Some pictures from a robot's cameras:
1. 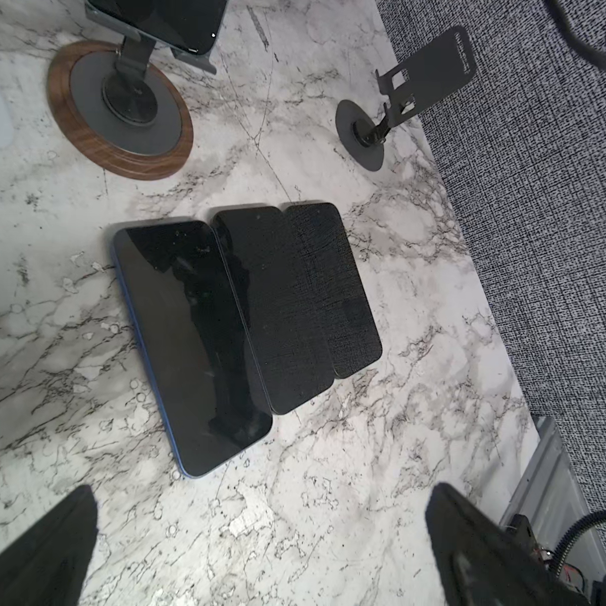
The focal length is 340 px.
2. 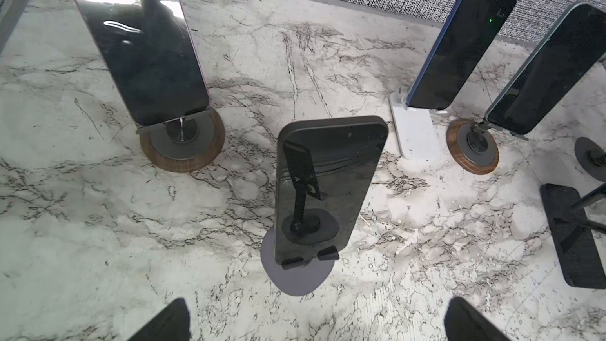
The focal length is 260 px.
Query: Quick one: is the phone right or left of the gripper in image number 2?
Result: Right.
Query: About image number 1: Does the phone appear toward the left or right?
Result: Left.
